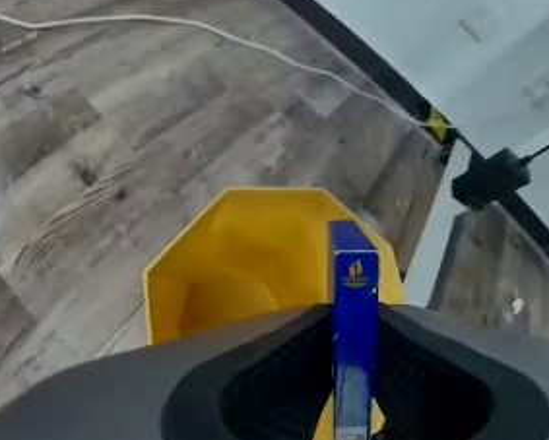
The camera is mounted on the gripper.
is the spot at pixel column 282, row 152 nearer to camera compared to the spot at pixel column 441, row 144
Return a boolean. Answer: true
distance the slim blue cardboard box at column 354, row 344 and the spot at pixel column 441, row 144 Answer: approximately 97.0 cm
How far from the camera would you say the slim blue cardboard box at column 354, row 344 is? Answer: approximately 9.6 cm
